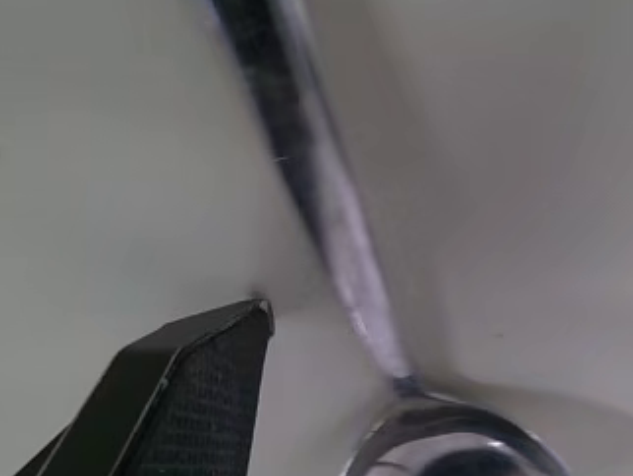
Prompt: how far is it pixel x=573, y=30 to pixel x=97, y=248
In inches, please. Digits only.
Response: 2.4

Prompt: What's the depth to pixel x=97, y=248 in inches? Digits only.
Response: 3.8

Prompt: Pixel x=437, y=10 is how far from the camera in inches? Digits only.
Response: 3.3

